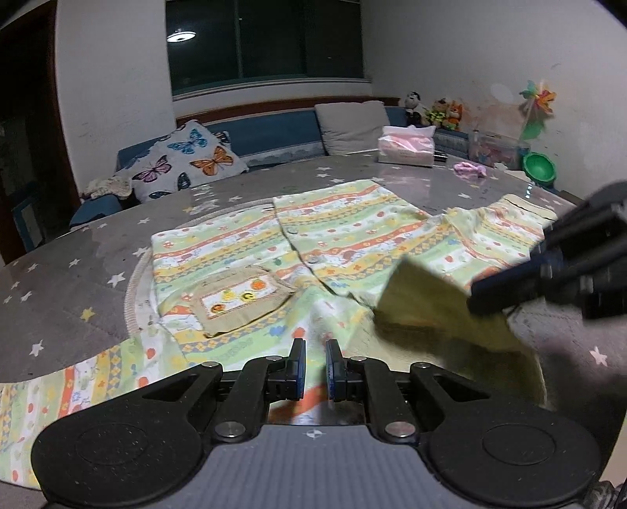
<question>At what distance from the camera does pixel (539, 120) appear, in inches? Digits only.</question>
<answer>51.2</answer>
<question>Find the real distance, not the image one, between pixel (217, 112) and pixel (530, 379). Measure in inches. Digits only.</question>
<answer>90.6</answer>
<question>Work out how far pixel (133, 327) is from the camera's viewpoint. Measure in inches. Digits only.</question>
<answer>8.6</answer>
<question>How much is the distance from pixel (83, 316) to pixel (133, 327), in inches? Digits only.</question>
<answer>3.2</answer>
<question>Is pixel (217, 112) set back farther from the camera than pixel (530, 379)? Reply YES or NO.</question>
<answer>YES</answer>
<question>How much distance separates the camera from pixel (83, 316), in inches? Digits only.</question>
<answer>9.0</answer>
